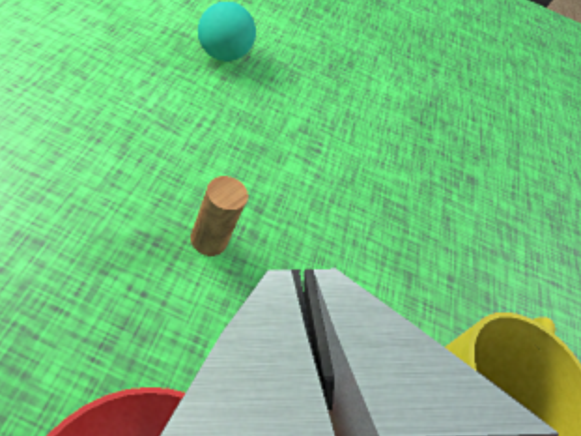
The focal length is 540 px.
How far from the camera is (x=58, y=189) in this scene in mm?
376

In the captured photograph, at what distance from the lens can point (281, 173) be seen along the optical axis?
457 mm

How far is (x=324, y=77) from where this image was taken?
0.556 metres

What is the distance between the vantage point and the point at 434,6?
2.409ft

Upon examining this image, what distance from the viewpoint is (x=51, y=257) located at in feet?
1.137

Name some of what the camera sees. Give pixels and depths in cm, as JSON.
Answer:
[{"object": "ball", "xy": [226, 30], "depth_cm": 47.4}, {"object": "cylinder", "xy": [219, 216], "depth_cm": 34.9}]
